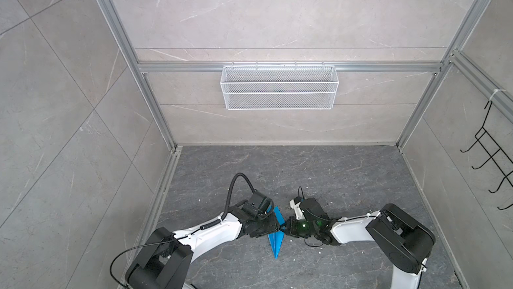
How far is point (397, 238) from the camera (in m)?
0.506
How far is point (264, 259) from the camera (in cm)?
86.4
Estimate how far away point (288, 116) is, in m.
1.148
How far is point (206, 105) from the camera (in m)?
1.092
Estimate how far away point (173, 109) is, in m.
1.113
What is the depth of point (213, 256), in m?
0.873
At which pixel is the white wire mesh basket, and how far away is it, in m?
(254, 91), 1.030 m
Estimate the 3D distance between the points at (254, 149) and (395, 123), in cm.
70.9
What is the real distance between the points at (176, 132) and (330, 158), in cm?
78.8
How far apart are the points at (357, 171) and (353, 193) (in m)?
0.132
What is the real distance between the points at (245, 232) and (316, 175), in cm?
55.6
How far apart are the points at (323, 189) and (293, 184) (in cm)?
13.4
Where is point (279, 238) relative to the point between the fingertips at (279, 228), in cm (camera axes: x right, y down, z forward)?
-0.3, 3.3, -2.6
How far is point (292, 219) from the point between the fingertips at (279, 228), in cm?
11.0
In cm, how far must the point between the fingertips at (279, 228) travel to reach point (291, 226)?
11.1
